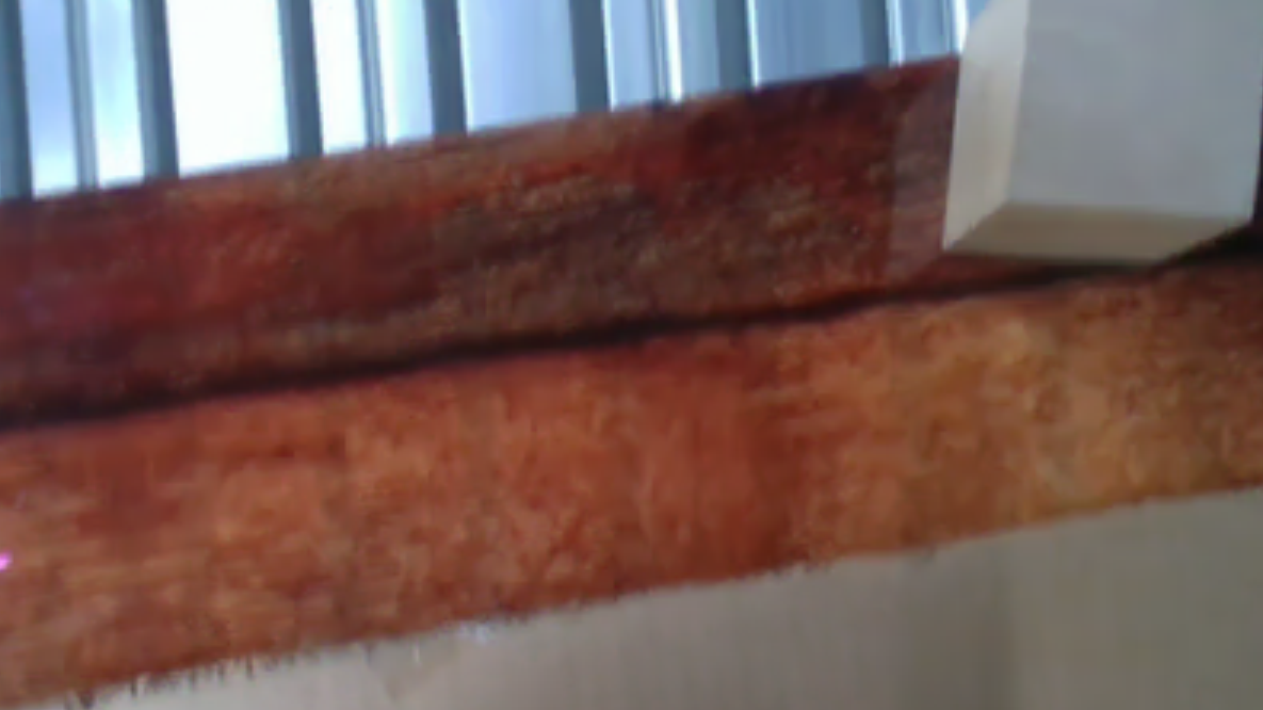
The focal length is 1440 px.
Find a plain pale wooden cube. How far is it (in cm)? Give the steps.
Pixel: (1114, 59)
Edge pixels: (962, 98), (1261, 122)
Size in pixels = sqrt((1261 - 962)^2 + (122 - 98)^2) = 300 px
True size: about 7.3 cm
Distance = focal length * true size / size in pixels = 1440 * 7.3 / 300 = 35.0 cm
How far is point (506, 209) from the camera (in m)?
0.399
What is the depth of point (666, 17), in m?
0.401
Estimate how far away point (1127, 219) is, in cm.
34.9
